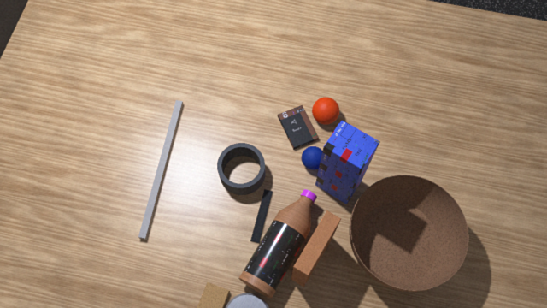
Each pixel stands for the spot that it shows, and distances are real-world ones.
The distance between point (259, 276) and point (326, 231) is 15 cm.
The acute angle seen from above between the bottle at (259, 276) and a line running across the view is 60 deg.
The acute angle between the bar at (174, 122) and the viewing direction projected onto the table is 11 deg.
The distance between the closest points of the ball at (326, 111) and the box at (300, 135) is 1 cm.
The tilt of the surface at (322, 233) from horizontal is 0 deg.
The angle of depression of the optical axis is 68 deg.
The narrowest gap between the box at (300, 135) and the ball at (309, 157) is 2 cm.
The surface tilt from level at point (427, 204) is 64 deg.
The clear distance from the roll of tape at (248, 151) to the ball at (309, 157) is 7 cm.
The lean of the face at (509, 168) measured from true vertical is 90 deg.
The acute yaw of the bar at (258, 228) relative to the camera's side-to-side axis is 76 deg.
